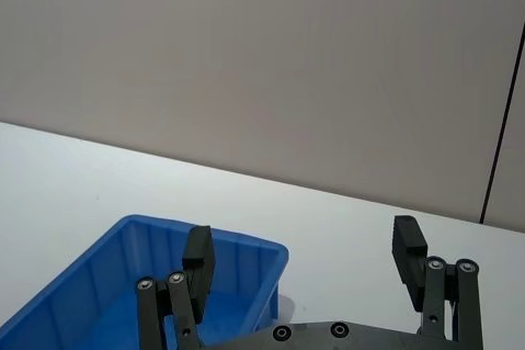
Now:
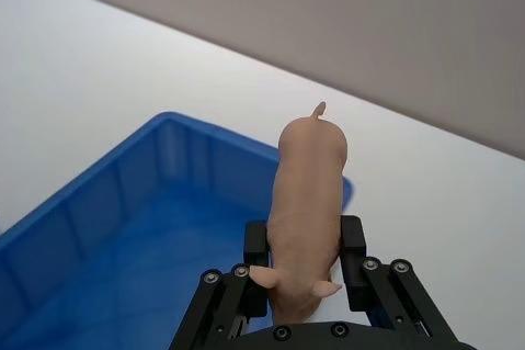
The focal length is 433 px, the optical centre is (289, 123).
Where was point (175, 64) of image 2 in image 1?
[132, 178]
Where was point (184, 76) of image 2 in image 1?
[141, 187]
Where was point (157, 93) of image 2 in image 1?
[118, 206]
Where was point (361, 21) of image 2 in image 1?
[285, 121]
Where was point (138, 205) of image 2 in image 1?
[110, 301]
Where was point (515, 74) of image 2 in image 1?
[411, 145]
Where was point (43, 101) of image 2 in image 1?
[13, 227]
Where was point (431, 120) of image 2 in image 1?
[357, 194]
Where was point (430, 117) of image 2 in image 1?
[356, 192]
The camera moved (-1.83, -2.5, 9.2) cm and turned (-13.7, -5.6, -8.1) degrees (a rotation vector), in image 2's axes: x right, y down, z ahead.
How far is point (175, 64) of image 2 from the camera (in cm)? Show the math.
Match in image 1: (132, 178)
Lens distortion: small
Corrected for the turn = (132, 178) rotated by (13.7, 5.6, 8.1) degrees = (179, 55)
Parallax in y = 55 - 64 = -9 px, too small to triangulate
Depth ≈ 56.6 cm
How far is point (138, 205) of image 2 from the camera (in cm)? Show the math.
Match in image 1: (110, 301)
Lens distortion: small
Corrected for the turn = (110, 301) rotated by (13.7, 5.6, 8.1) degrees = (152, 164)
Parallax in y = 164 - 205 = -41 px
Pixels from centre = 164 - 123 = 41 px
Depth = (focal length · move down - pixels from centre · move ahead) / parallax = (433 · (-2.5) - 41 · 9.2) / (-41) = (-1082.5 - 377.2) / (-41) = -1459.7 / (-41) = 35.6 cm
